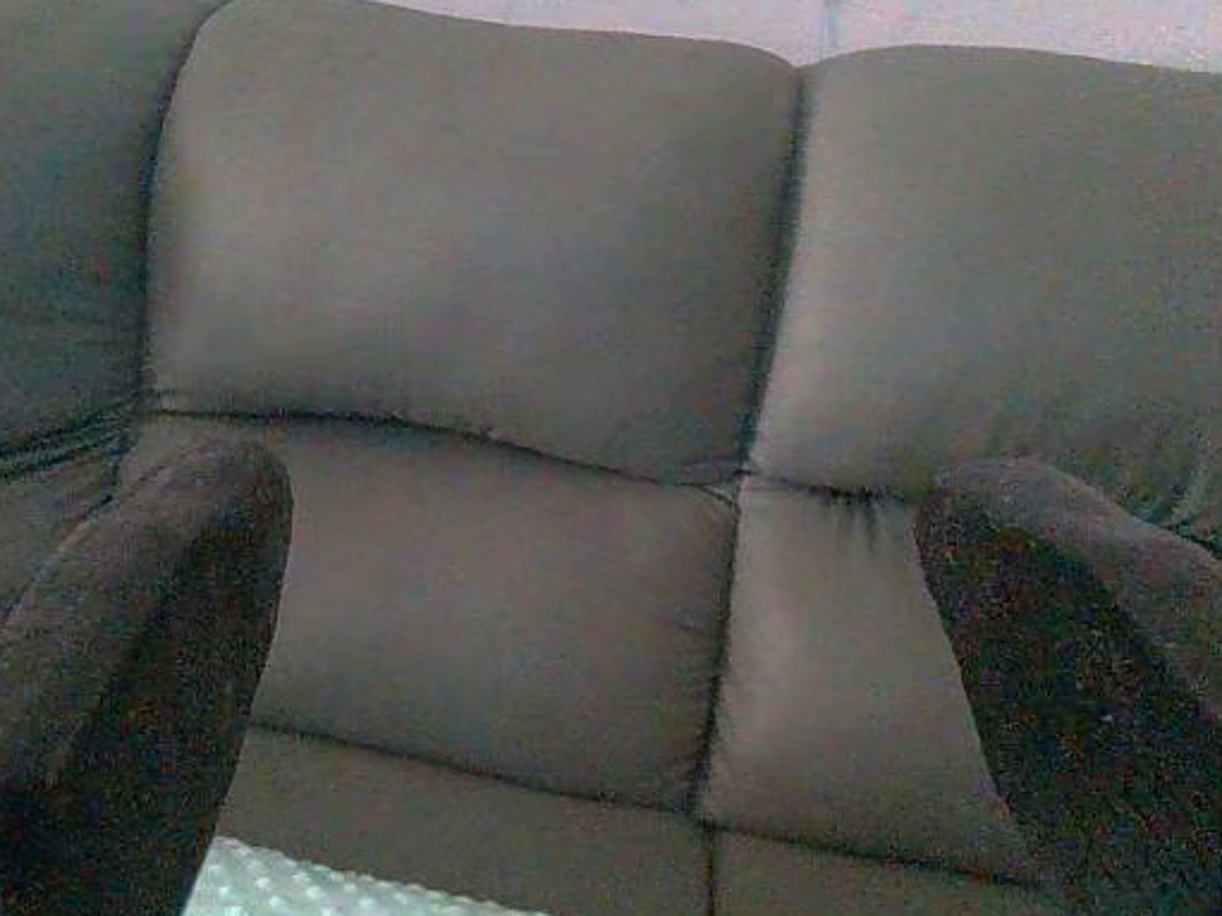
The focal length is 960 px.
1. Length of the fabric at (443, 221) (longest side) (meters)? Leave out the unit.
0.499
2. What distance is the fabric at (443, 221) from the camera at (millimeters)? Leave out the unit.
723
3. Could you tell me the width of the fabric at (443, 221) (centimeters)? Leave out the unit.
32.2
